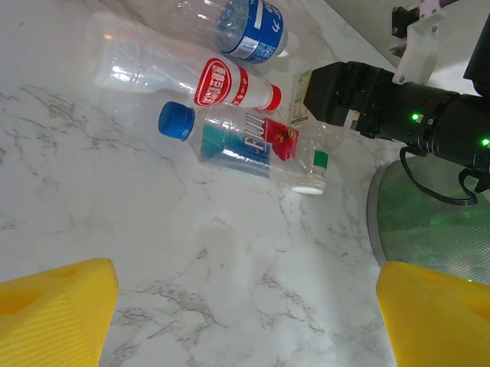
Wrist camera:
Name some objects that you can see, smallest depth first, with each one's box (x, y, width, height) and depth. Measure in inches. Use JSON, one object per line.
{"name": "clear plastic bottle", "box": [84, 11, 197, 99], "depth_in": 8.4}
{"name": "clear plastic bottle", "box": [158, 102, 170, 92], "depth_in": 10.8}
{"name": "clear plastic bottle", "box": [159, 0, 140, 63], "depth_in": 11.8}

